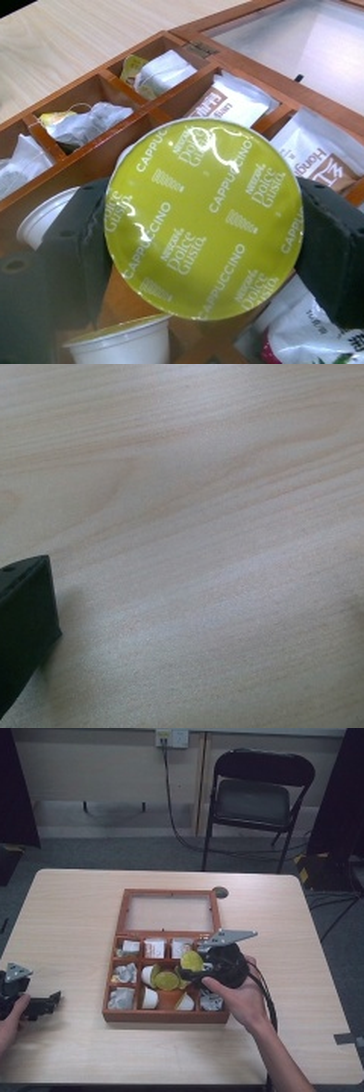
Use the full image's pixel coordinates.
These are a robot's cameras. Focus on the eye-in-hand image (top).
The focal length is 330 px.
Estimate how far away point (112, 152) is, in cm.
21.3
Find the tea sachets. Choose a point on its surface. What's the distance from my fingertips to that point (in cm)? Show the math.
Where the fingertips would meet: at (198, 206), depth ≈ 11.2 cm
Tea sachets: at (79, 120), depth ≈ 21.5 cm
Forward = object depth - fingertip depth = 21.5 - 11.2 = 10.3 cm
Right of the fingertips ≈ -6.9 cm
Down from the fingertips ≈ -4.9 cm
Straight-line distance = √(forward² + right² + down²) = √(10.3² + (-6.9)² + (-4.9)²) = 13.3 cm
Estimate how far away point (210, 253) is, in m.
0.084
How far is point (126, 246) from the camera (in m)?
0.085
